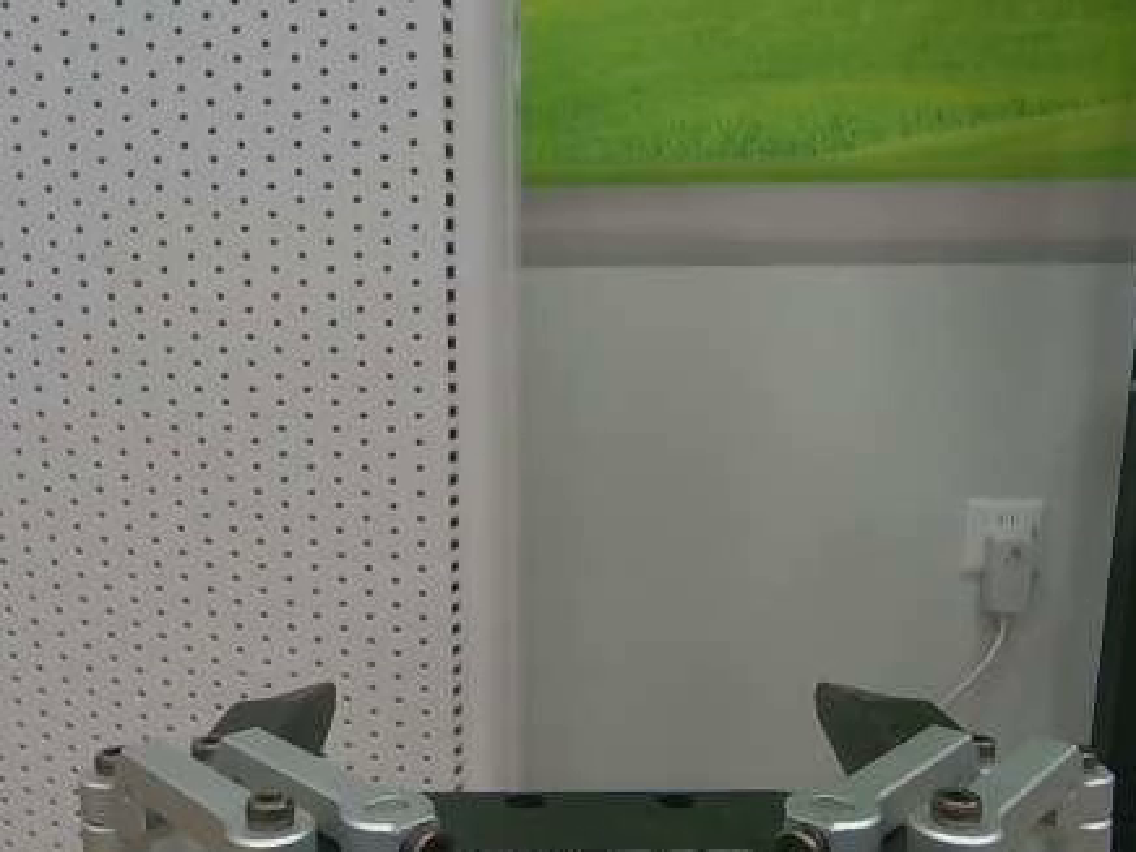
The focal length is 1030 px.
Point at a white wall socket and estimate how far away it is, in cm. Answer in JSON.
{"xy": [994, 517], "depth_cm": 113.2}
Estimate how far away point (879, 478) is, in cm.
114.0
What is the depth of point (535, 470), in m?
1.148
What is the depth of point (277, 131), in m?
0.597
